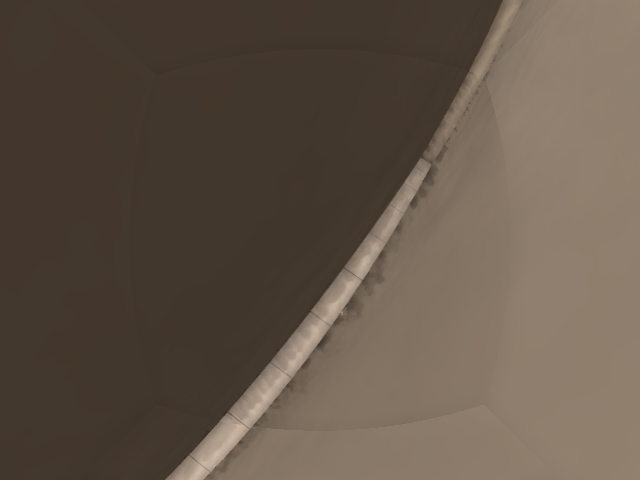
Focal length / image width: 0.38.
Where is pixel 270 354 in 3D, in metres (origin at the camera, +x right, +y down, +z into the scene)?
(-0.154, 0.357, 0.690)

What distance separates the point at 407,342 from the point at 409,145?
1.447 ft

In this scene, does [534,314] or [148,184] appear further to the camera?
[534,314]

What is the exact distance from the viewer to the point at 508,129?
22.1 cm

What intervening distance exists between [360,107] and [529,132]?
6.99 inches

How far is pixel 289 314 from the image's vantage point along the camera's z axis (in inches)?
17.41

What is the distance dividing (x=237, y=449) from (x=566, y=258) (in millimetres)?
947

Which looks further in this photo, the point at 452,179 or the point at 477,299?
the point at 452,179

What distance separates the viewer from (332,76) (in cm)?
7.9

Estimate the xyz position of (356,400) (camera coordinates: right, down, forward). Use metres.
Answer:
(0.032, 0.142, 0.181)

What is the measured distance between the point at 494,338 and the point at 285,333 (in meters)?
0.643

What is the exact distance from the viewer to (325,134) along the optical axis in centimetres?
10.9

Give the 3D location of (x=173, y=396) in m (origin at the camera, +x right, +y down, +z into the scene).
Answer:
(-0.111, 0.119, 0.134)

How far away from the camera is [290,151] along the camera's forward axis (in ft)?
0.304

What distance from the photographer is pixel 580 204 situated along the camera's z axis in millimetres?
63

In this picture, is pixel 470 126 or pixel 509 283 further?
pixel 470 126

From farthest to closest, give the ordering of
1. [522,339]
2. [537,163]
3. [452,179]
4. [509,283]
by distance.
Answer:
1. [452,179]
2. [537,163]
3. [509,283]
4. [522,339]

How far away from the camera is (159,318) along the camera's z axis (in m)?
0.076

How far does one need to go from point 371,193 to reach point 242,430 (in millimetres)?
1024

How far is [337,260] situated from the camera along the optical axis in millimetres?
626

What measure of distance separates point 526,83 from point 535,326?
360 millimetres

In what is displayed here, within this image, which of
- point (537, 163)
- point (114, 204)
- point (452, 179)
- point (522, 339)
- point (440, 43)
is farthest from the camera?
point (452, 179)

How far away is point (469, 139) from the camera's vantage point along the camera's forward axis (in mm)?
518
